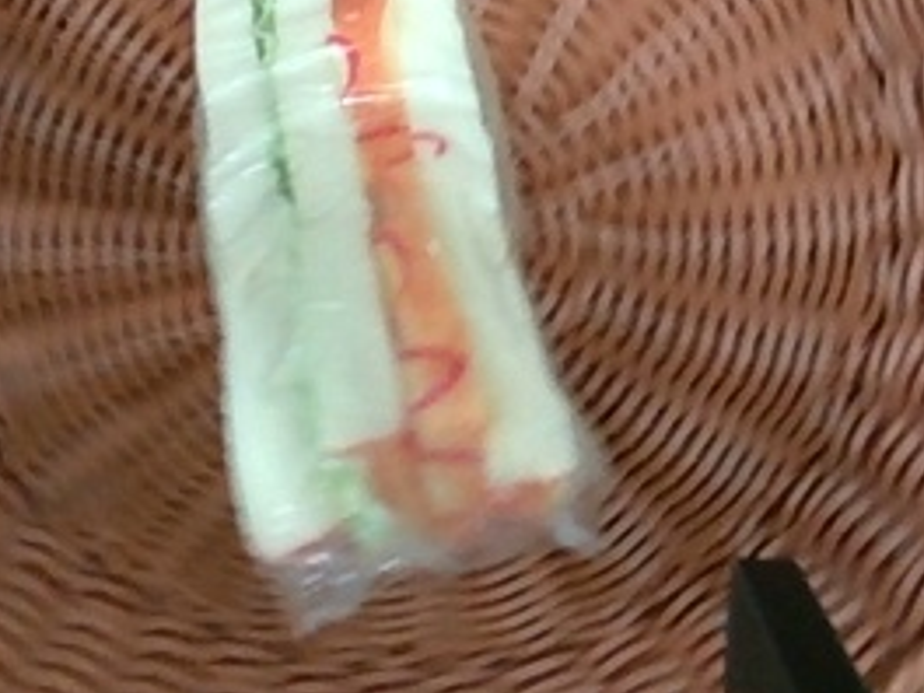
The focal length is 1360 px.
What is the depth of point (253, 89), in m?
0.23
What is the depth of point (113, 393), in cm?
31.3
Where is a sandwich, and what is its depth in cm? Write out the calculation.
Pixel: (362, 246)
Endpoints: (212, 275), (506, 184)
Apparent size = √((506 - 212)² + (275 - 184)²) = 308 px
Physical size ≈ 5.0 cm
Depth = focal length × physical size / apparent size = 1360 × 5.0 / 308 = 22.1 cm
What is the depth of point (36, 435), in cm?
31.6
